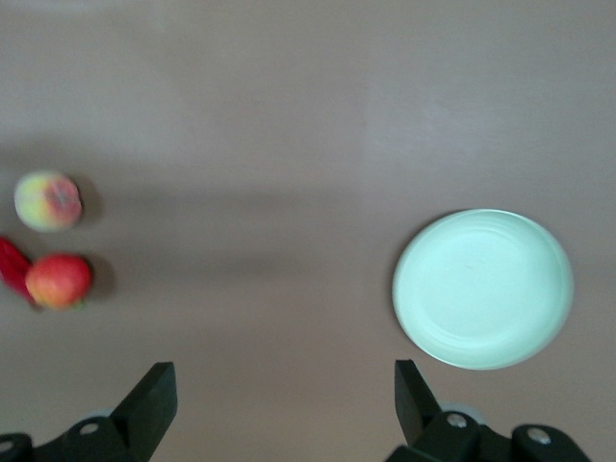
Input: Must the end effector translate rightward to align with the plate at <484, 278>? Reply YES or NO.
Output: YES
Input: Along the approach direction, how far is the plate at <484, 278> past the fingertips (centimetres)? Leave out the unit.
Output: 34.0
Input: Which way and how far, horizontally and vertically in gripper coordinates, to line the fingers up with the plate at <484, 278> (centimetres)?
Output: right: 25.3, then down: 4.3
